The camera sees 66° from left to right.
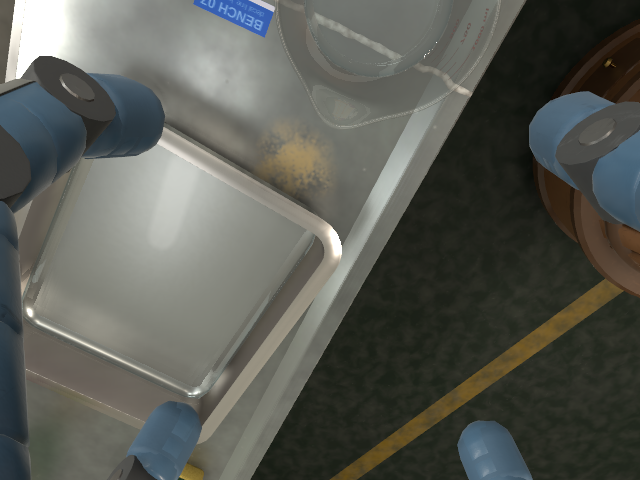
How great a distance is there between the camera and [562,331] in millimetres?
1475

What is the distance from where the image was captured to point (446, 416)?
1.660 metres

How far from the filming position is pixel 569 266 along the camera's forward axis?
137.3 cm

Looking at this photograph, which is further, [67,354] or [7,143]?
[67,354]

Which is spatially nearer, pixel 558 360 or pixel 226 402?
pixel 226 402

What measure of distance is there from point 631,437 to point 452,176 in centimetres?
115.4

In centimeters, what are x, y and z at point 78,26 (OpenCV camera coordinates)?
(-20.1, -17.8, 41.2)

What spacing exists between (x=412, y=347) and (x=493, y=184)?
1.853 ft

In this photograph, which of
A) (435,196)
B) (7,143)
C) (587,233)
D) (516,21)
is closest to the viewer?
(7,143)

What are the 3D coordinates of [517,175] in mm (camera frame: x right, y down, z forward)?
(503, -164, 1259)

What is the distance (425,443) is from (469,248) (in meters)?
0.777

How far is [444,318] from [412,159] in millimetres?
1114

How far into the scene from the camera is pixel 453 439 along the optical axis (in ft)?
5.605

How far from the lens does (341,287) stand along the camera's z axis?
0.512 meters

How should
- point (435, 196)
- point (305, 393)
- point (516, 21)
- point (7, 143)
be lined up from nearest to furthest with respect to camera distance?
1. point (7, 143)
2. point (516, 21)
3. point (435, 196)
4. point (305, 393)

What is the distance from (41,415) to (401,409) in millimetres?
1250

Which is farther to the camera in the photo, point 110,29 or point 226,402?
point 226,402

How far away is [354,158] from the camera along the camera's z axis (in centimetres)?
45.3

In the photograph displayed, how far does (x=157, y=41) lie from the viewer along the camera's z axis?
1.360 feet

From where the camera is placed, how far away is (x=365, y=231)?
48.2 centimetres

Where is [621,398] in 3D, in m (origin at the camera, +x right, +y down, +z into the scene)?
(0.965, 0.507, 1.584)

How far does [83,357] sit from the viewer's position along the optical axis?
0.550 meters

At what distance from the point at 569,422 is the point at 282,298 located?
1548mm
